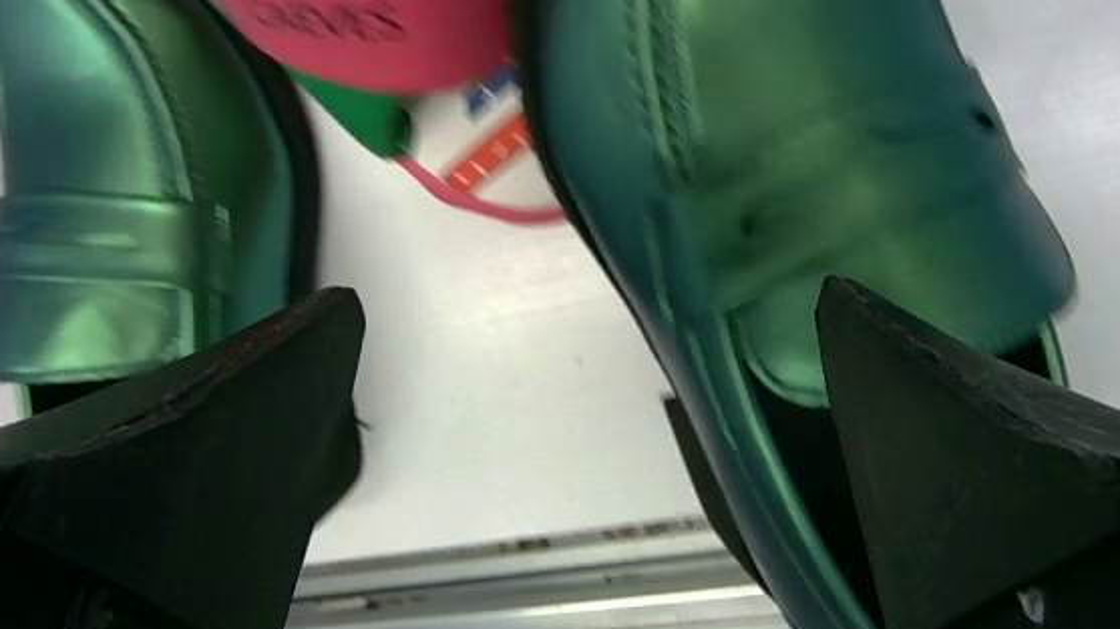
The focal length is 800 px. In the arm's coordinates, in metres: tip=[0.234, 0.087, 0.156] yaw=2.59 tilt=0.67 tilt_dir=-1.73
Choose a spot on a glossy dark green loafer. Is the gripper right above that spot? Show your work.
Glossy dark green loafer: at (157, 207)
Going straight down, the gripper lands at: (714, 156)
Gap right in the image ≈ -0.181 m
Gap up in the image ≈ -0.015 m
Image right, in the arm's axes = (cos(yaw), sin(yaw)) = (cos(2.59), sin(2.59)) = (-0.852, 0.524)
Image up, in the arm's axes = (-sin(yaw), cos(yaw)) = (-0.524, -0.852)
Move = gap right * image right + gap up * image up = -0.181 * (-0.852, 0.524) + (-0.015) * (-0.524, -0.852) = (0.162, -0.082) m
New position = tip + move = (0.234, 0.087) + (0.162, -0.082) = (0.396, 0.005) m
Distance to move = sqrt(0.162^2 + (-0.082)^2) = 0.182 m
Lined up (within 0.02 m)? 0.182 >= 0.02, so no
